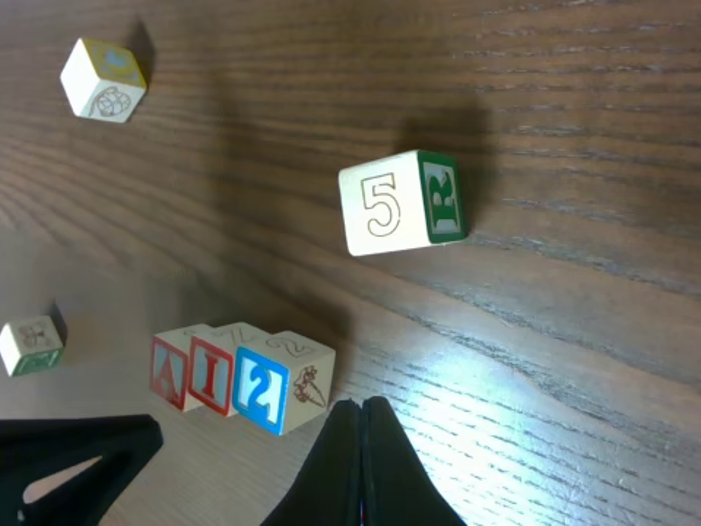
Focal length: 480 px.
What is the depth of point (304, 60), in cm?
19.9
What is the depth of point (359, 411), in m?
0.087
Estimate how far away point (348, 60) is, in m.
0.186
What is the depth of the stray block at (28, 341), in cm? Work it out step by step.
Real span ≈ 4.0 cm
Edge pixels: (21, 320), (39, 371)
Span in the image = √((39 − 21)² + (371 − 320)²) = 54 px
Distance from the camera = focal length × real span ÷ span in the image = 480 × 4.0 ÷ 54 = 35.6 cm
